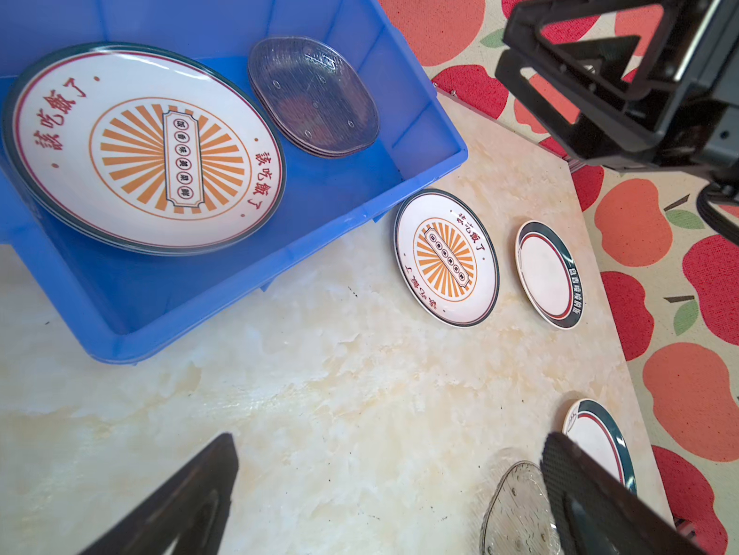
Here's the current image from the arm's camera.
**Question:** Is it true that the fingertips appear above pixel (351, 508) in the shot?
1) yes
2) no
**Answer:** 1

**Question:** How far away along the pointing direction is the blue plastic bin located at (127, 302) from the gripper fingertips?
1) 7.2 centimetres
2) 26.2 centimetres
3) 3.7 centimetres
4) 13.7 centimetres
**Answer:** 4

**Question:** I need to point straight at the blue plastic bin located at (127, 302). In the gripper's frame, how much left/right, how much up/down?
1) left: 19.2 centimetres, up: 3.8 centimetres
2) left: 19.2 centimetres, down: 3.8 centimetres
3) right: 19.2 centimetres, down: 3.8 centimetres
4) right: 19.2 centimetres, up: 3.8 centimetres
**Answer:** 2

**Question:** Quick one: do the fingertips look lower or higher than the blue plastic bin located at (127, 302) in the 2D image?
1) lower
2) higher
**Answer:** 1

